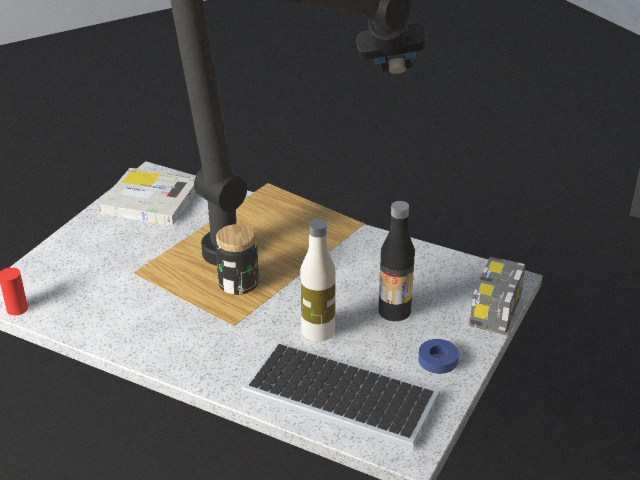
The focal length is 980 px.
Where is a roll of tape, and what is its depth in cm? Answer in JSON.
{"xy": [438, 363], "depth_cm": 165.4}
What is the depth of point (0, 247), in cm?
305.3
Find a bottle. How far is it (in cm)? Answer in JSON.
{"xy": [397, 267], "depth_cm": 170.1}
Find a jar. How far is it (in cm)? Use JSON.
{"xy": [237, 259], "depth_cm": 177.9}
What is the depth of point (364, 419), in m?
1.55
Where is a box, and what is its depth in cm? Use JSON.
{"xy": [149, 196], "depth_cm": 206.8}
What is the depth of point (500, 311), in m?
1.72
